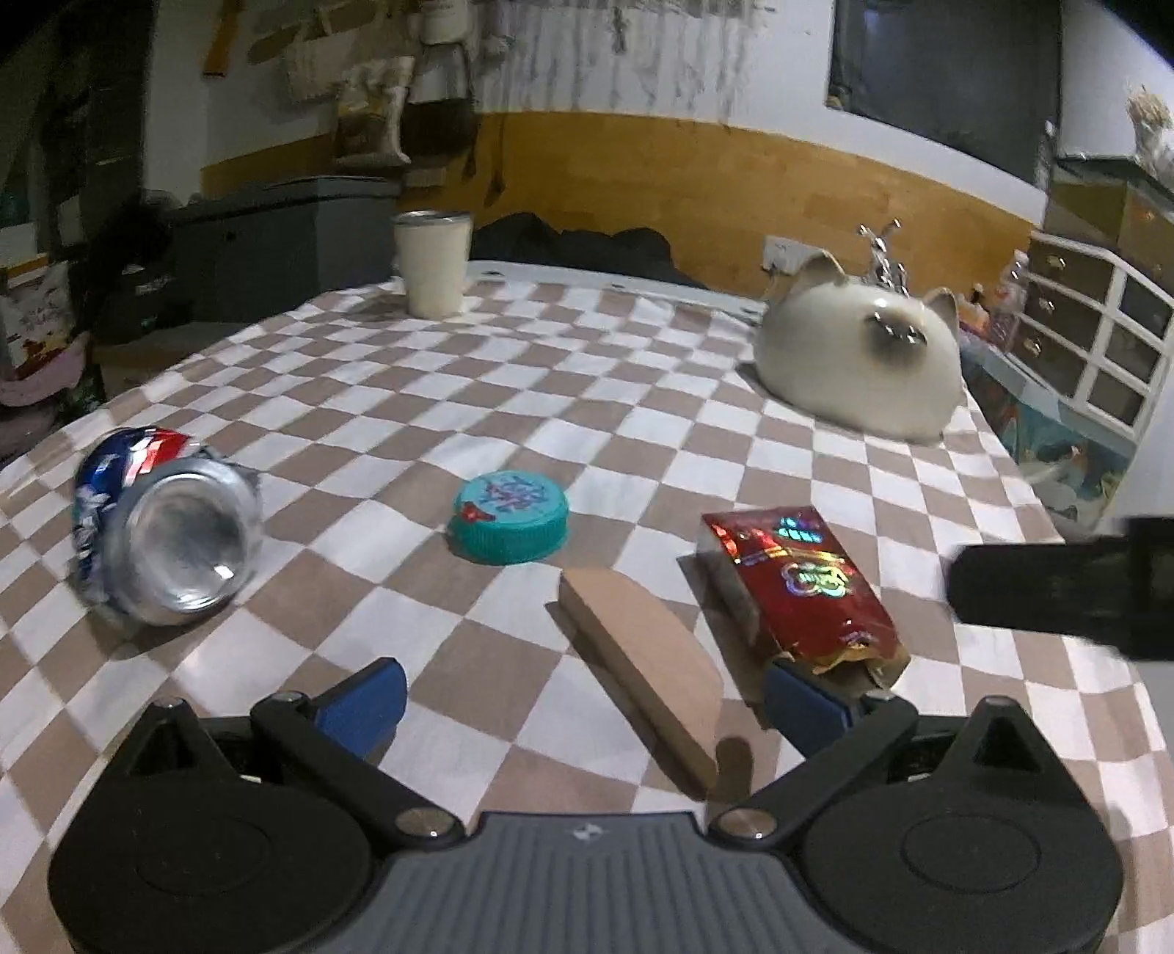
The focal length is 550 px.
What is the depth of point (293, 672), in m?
0.16
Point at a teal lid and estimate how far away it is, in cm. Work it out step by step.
Position in the image: (512, 516)
Edge pixels: (452, 514), (568, 522)
Span in pixels = √((568 − 452)² + (522 − 514)²) = 116 px
Real span ≈ 4.8 cm
Distance = focal length × real span ÷ span in pixels = 550 × 4.8 ÷ 116 = 22.8 cm
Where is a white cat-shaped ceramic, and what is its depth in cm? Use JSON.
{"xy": [859, 368], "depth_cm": 34.3}
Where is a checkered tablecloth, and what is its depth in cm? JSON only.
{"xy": [382, 412], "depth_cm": 32.3}
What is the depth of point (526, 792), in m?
0.14
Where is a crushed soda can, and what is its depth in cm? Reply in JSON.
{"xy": [166, 533], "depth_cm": 14.9}
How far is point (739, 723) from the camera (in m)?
0.16
